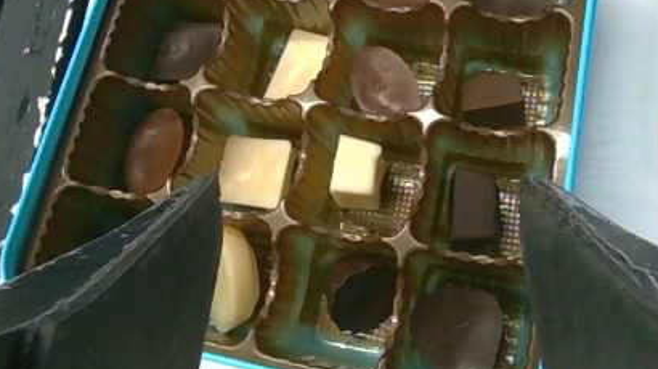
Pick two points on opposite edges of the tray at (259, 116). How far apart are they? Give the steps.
True size ≈ 18.4 cm
Opposite edges: (60, 87), (571, 163)
Apparent size = √((571 − 60)² + (163 − 87)²) = 517 px
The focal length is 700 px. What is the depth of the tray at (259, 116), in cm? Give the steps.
Depth = focal length × true size ÷ apparent size = 700 × 18.4 ÷ 517 = 24.9 cm
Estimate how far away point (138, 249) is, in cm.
10.0
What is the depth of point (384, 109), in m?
0.262
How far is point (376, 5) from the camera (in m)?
0.259
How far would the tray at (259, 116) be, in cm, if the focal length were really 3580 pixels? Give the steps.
Depth = focal length × true size ÷ apparent size = 3580 × 18.4 ÷ 517 = 127.4 cm
